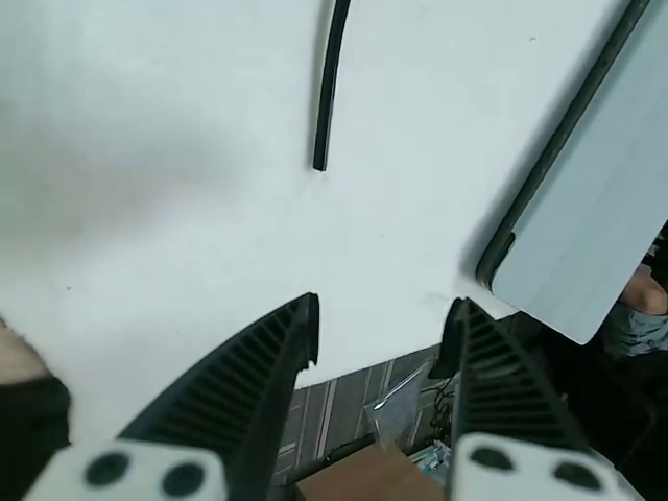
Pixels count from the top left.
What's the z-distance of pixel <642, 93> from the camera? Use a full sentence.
The camera is separated from pixel <642, 93> by 29.4 cm.
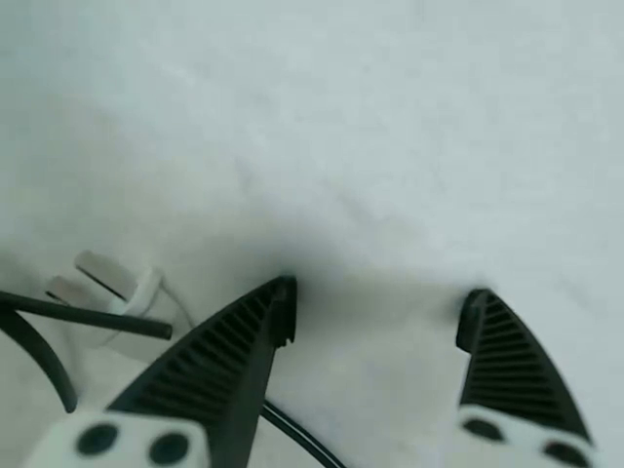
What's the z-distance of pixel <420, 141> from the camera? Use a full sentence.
The camera is separated from pixel <420, 141> by 12.9 cm.
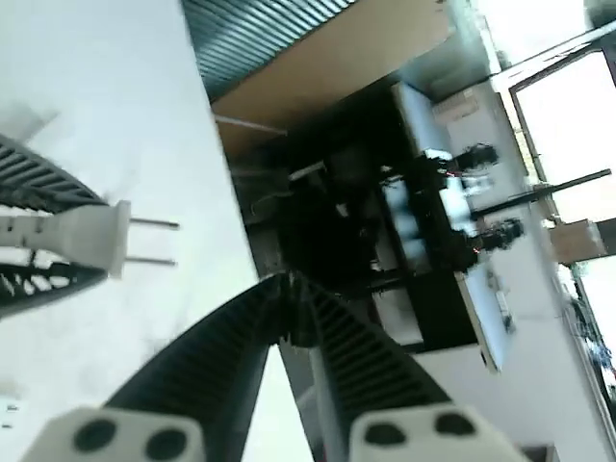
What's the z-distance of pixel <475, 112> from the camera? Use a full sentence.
The camera is separated from pixel <475, 112> by 188.9 cm.
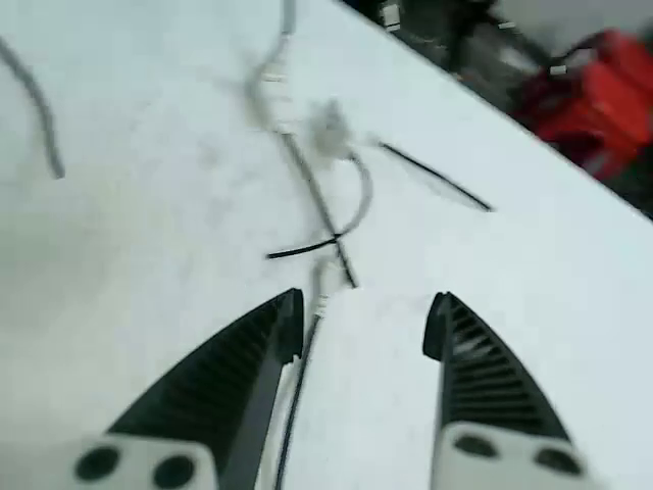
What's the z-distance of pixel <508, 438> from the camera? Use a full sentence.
The camera is separated from pixel <508, 438> by 7.8 cm.
